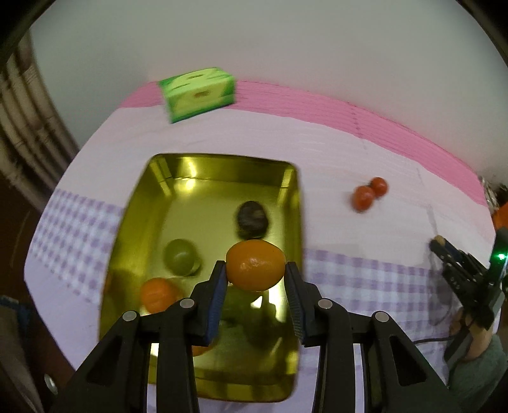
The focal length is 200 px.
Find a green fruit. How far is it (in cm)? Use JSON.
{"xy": [180, 257], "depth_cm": 16.8}
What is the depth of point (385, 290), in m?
0.190
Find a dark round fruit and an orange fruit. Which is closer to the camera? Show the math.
Dark round fruit: at (251, 219), depth ≈ 19.6 cm
Orange fruit: at (255, 265), depth ≈ 11.6 cm
Compare the depths: 11.6 < 19.6
Closer to the camera: orange fruit
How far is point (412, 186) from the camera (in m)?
0.278
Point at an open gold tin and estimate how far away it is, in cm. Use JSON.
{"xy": [133, 222], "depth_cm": 18.0}
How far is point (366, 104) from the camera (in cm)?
37.7
